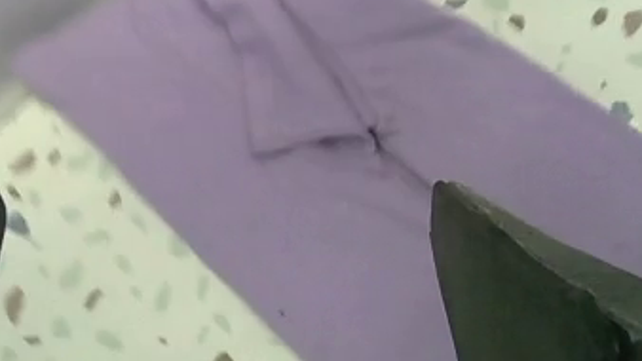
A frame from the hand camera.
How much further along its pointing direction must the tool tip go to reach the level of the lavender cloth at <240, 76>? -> About 10.2 inches.
